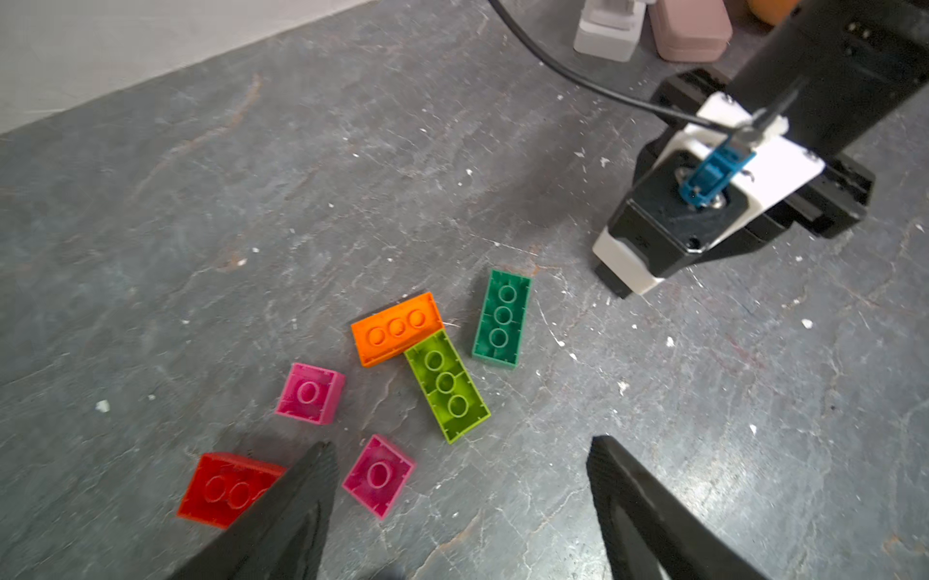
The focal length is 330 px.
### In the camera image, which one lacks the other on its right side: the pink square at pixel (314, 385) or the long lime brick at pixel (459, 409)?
The long lime brick

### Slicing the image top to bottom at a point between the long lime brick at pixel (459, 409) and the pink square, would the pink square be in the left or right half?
Left

